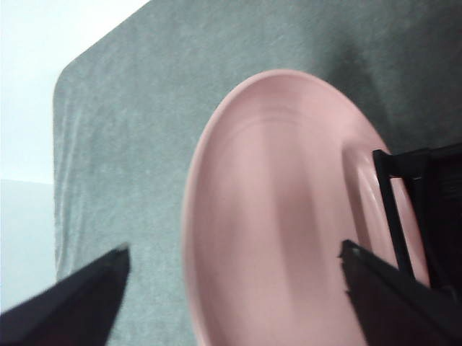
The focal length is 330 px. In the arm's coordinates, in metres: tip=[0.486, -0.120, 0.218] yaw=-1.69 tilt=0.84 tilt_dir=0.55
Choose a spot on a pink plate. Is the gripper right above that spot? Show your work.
Pink plate: at (289, 217)
Spot straight below the gripper: (334, 256)
Offset right in the image ≈ -0.016 m
Offset up in the image ≈ 0.023 m
Image right, in the arm's axes = (cos(yaw), sin(yaw)) = (cos(-1.69), sin(-1.69)) = (-0.119, -0.993)
Image up, in the arm's axes = (-sin(yaw), cos(yaw)) = (0.993, -0.119)
Move = offset right × image right + offset up × image up = -0.016 × (-0.119, -0.993) + 0.023 × (0.993, -0.119) = (0.025, 0.013) m
Goal = tip + move = (0.486, -0.120) + (0.025, 0.013) = (0.511, -0.107) m
Length of the move = √(0.025² + 0.013²) = 0.028 m
Lined up (within 0.02 m)? 0.028 ≥ 0.02, so no
